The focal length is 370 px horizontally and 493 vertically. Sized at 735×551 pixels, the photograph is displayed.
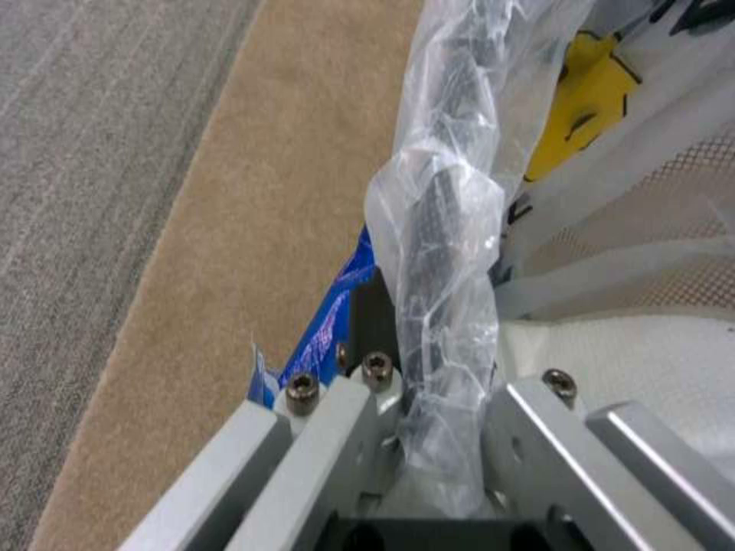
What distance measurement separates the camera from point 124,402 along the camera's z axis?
39.4 centimetres

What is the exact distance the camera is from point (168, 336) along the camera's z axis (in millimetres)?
426

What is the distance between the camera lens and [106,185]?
0.49 metres

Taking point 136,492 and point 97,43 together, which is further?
point 97,43

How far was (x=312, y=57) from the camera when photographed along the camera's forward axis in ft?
2.05

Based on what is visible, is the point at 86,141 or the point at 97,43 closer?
the point at 86,141

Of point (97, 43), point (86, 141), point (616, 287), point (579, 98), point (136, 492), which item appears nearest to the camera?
point (579, 98)

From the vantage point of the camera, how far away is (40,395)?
390 millimetres

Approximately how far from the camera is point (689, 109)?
157 millimetres

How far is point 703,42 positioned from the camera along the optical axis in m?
0.14

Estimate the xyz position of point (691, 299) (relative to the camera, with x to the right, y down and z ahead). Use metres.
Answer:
(0.162, 0.009, 0.184)

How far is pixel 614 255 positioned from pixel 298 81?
517 millimetres

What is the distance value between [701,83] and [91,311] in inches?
21.40

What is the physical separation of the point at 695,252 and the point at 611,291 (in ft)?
0.14

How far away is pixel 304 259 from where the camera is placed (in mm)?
488

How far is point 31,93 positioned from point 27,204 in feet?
0.50

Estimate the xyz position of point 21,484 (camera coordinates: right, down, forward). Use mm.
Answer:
(-340, 153, 362)

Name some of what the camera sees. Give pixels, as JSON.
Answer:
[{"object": "bin", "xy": [440, 230]}]
